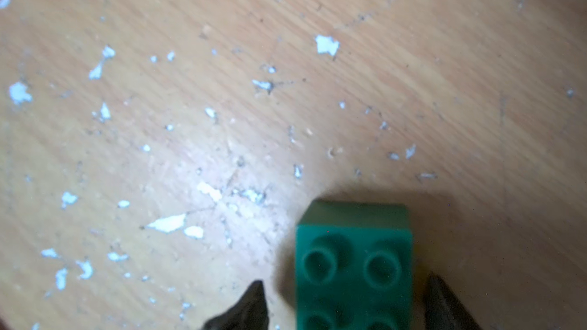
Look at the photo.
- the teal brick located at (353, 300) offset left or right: right by 0.4 cm
